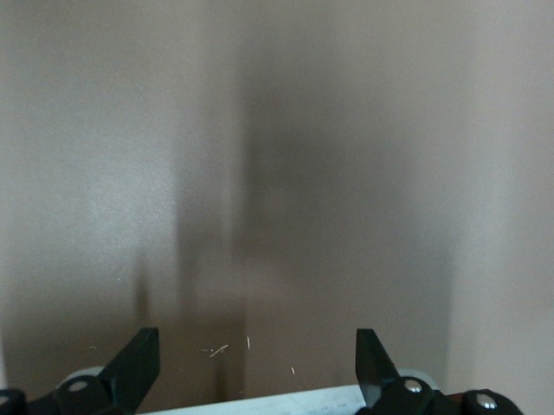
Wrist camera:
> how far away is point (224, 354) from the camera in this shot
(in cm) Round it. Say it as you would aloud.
Twenty-seven centimetres
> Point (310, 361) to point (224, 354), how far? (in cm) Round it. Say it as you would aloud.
Seven centimetres
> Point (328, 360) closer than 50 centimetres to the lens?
Yes
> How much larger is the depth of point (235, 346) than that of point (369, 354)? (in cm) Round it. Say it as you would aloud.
Fourteen centimetres
